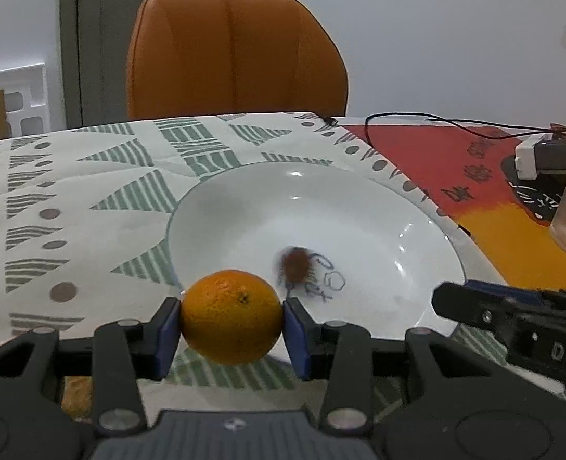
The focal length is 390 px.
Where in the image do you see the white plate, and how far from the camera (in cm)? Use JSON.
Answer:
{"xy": [394, 205], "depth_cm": 32.2}

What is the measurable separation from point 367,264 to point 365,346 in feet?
0.696

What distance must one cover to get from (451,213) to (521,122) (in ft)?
1.818

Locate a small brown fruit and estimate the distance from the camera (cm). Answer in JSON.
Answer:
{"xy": [295, 264], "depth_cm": 28.7}

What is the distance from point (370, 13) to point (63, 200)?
3.678ft

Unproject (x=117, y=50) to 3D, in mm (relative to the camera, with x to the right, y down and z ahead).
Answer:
(-672, -752, 1381)

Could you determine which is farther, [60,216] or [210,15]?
[210,15]

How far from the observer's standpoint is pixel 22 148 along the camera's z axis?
362mm

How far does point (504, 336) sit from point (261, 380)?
0.134 m

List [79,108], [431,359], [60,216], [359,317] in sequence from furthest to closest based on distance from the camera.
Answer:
[79,108] → [60,216] → [359,317] → [431,359]

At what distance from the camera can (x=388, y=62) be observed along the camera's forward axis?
1070 millimetres

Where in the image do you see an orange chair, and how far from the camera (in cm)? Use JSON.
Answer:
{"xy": [232, 54], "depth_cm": 72.7}

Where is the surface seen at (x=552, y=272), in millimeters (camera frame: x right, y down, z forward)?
(307, 50, 357)

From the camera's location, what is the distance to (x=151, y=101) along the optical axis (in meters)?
0.589

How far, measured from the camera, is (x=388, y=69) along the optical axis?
108.1 cm

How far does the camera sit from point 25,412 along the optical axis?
0.169 ft

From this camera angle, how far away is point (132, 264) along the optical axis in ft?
0.845

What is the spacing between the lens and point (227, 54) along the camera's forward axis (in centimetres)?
71.5

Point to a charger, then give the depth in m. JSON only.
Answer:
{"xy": [544, 158], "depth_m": 0.503}

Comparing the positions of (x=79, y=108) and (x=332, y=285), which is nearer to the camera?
(x=332, y=285)

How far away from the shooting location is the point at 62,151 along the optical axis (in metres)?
0.366
